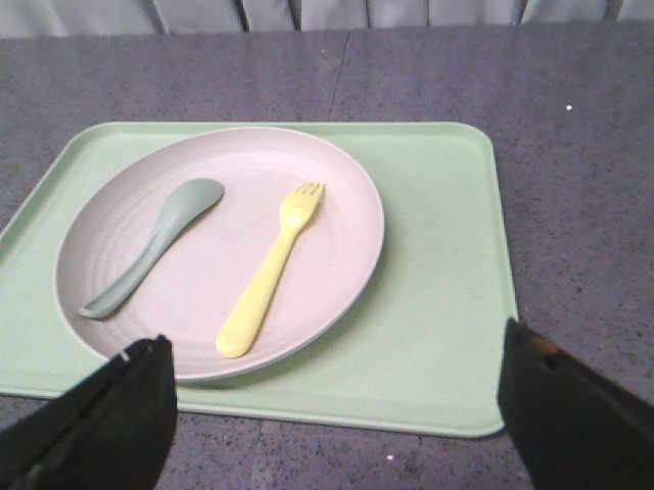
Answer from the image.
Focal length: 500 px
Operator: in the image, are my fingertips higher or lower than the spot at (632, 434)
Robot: In the image, the fingertips appear higher than the spot at (632, 434).
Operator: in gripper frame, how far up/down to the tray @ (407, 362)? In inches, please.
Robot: For the arm to point straight at the tray @ (407, 362), its up/down shift in the tool frame is 4.2 inches down.
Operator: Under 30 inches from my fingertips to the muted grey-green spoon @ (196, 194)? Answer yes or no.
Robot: Yes
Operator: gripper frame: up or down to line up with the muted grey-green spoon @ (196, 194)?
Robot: Go down.
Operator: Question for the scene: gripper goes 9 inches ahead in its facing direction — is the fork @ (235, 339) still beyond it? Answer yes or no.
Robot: No
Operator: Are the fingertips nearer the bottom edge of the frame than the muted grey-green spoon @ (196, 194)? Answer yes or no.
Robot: Yes.
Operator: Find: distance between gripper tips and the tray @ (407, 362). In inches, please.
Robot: Close to 7.7 inches.
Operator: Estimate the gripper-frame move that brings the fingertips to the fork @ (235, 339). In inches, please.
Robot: Go 2.3 inches to the left, 4.0 inches down and 6.8 inches forward.
